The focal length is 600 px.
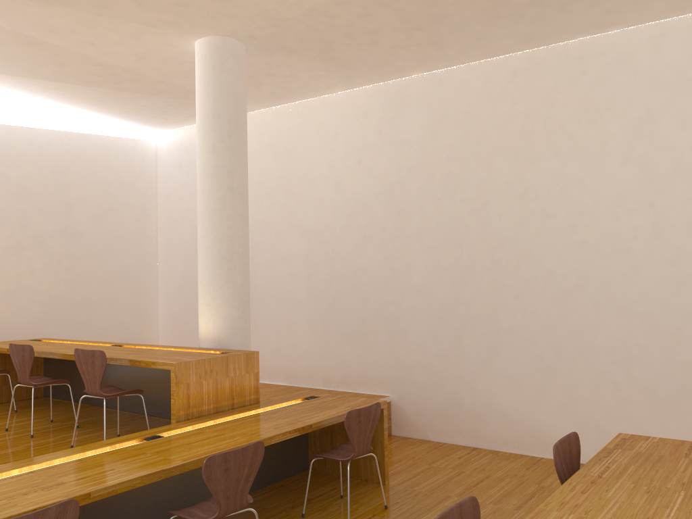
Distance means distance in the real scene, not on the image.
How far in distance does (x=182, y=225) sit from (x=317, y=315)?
253 centimetres

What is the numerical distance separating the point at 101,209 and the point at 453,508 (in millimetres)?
6594

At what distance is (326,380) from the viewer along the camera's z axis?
633 centimetres

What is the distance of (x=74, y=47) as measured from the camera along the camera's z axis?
5.23 m

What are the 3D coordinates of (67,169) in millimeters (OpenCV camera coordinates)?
(-3316, -1068, 7145)

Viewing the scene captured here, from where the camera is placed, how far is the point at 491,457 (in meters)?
5.00

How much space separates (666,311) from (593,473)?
230 centimetres

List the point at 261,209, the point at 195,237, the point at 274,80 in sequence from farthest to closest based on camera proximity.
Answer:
the point at 195,237
the point at 261,209
the point at 274,80

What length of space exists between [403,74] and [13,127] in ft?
14.3

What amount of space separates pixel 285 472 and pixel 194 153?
459cm

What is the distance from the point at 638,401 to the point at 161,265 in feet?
19.5

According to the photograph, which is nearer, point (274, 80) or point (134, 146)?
point (274, 80)

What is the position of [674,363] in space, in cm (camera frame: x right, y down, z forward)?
(241, 77, 440)

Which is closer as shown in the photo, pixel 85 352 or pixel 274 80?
pixel 85 352

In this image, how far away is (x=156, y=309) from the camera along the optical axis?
317 inches

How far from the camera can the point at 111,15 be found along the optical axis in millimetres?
4590

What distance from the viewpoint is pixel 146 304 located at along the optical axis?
7936 mm

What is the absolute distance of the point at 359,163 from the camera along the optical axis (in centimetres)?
614

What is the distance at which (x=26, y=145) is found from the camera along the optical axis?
677 centimetres

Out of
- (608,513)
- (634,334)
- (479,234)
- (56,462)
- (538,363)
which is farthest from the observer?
(479,234)

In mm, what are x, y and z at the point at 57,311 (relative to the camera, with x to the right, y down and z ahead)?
(-3351, 601, 6967)

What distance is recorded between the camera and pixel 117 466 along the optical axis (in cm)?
289

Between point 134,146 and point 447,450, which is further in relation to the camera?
point 134,146
